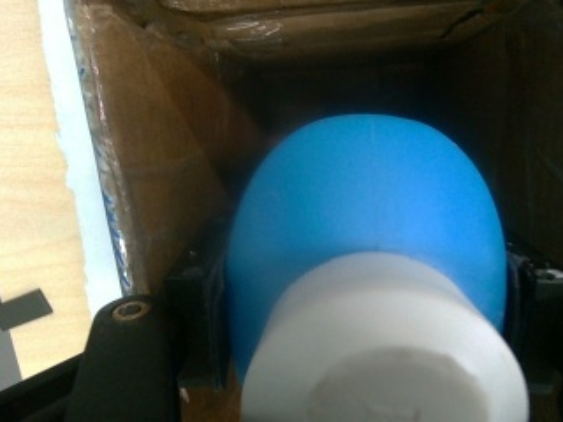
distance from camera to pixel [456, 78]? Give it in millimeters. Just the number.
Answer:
157
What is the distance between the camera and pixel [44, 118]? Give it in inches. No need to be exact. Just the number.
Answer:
10
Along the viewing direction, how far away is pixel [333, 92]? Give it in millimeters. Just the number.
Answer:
222
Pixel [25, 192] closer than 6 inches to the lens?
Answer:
No.
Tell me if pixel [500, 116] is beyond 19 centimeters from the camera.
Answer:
No.
